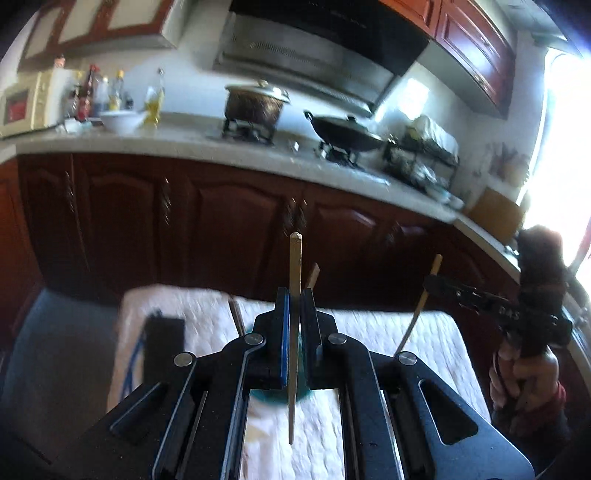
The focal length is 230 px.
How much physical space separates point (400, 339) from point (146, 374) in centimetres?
55.6

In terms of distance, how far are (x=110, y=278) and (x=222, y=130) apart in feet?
2.485

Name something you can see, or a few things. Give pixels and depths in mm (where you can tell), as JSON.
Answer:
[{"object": "teal-rimmed cup", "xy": [266, 397], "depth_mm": 228}, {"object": "pale chopstick", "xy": [295, 266]}, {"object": "dark phone-like slab", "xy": [162, 343], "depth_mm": 324}]

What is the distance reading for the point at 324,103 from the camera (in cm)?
104.7

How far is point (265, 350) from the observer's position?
82 millimetres

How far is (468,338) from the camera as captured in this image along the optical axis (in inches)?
26.87

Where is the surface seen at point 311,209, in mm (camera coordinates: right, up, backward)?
(62, 105, -745)

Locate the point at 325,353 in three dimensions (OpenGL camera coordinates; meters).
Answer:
(0.013, -0.043, -0.080)

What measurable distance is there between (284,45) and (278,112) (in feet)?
1.356

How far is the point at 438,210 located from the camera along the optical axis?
2.819 ft

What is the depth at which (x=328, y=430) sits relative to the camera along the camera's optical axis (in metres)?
0.288

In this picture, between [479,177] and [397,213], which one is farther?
[479,177]

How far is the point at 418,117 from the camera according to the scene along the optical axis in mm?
1065

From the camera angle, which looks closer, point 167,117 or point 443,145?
point 167,117

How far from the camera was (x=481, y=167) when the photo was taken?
3.762 feet

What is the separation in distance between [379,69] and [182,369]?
1.298m

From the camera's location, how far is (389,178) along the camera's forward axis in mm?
1058

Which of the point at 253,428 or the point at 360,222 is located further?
the point at 360,222
